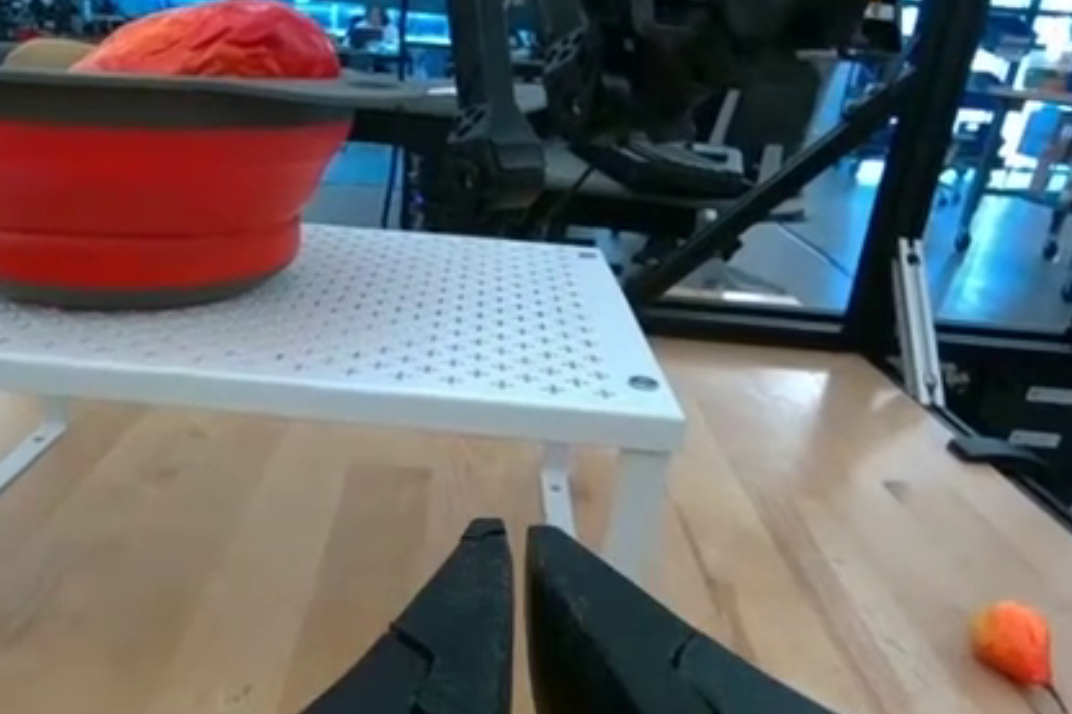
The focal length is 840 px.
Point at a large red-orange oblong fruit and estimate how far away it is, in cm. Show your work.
Location: (240, 37)
Endpoints: (112, 34), (329, 40)
Size in the image = √((329 − 112)² + (40 − 34)²) = 217 px
True size ≈ 7.5 cm
Depth = focal length × true size ÷ size in the image = 840 × 7.5 ÷ 217 = 29.0 cm
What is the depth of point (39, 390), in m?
0.261
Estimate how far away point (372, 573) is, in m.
0.400
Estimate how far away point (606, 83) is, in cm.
60.3
